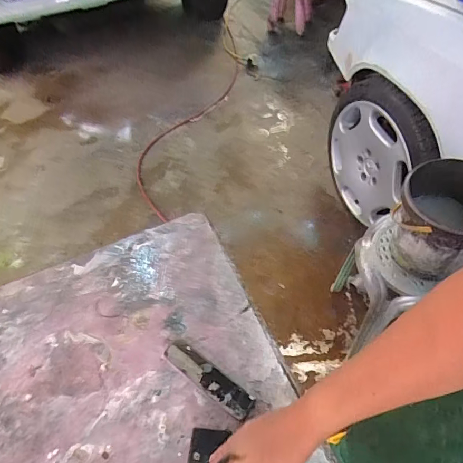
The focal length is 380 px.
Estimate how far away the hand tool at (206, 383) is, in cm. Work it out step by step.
Edges: (170, 344), (250, 414)
Physical span across the line of sight: about 16.6 cm
Apparent span = sqrt((250 - 170)^2 + (414 - 344)^2) = 106 px
Distance = focal length * physical span / apparent span = 380 * 16.6 / 106 = 59.5 cm
